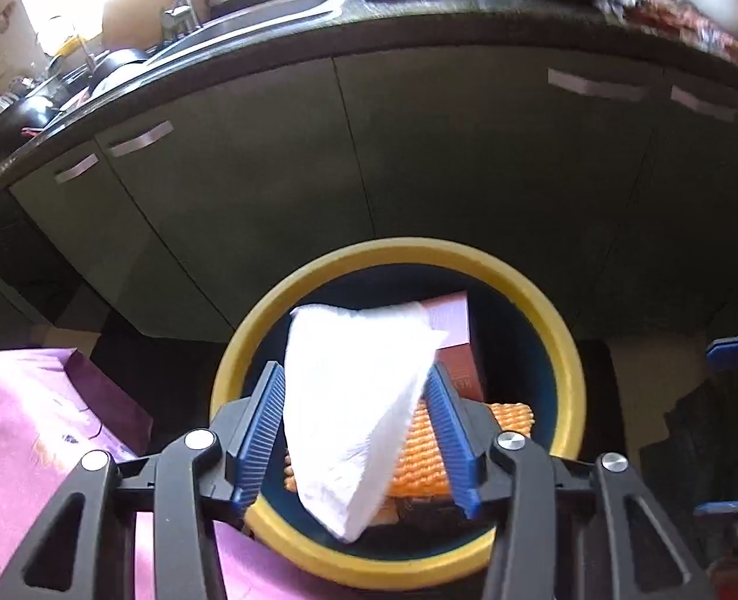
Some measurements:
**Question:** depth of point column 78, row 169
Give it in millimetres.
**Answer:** Somewhere near 441 mm.

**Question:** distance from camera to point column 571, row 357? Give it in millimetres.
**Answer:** Approximately 193 mm.

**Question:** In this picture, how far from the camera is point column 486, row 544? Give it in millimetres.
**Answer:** 144 mm from the camera.

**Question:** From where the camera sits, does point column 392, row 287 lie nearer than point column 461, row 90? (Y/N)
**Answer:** Y

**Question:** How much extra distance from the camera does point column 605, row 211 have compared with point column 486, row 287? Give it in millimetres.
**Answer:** That's about 196 mm.

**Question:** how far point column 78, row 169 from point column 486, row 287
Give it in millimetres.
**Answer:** Roughly 645 mm.

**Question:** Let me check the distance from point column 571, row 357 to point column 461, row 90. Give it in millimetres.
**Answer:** Approximately 306 mm.

